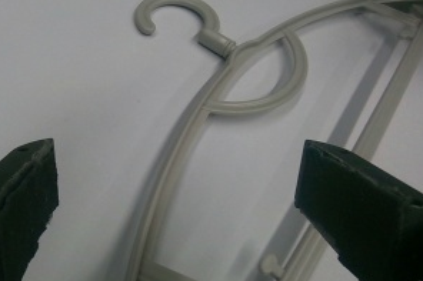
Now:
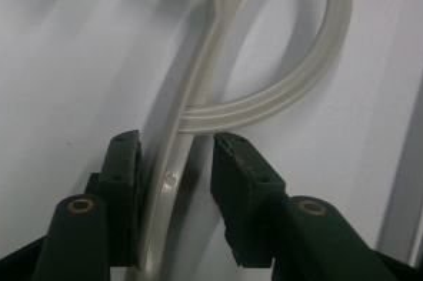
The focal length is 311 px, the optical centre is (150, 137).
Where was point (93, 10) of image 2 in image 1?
[163, 42]
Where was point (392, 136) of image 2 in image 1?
hidden
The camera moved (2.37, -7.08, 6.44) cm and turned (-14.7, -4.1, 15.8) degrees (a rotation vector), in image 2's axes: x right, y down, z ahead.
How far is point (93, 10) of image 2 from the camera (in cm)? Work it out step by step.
Same point in image 1: (163, 42)
Lens distortion: small
With the camera's turn undone = (163, 42) rotated by (14.7, 4.1, -15.8) degrees = (147, -58)
Shift in y = -58 - 10 = -68 px
Pixels from centre = -58 - 137 = -195 px
Depth = (focal length * move down - pixels from centre * move ahead) / shift = (311 * (-7.08) - (-195) * 6.44) / (-68) = (-2201.88 - (-1255.8)) / (-68) = -946.08 / (-68) = 13.9 cm
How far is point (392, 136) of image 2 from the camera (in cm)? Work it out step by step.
Same point in image 1: hidden, so can't triangulate
Depth by eye ≈ 11.9 cm
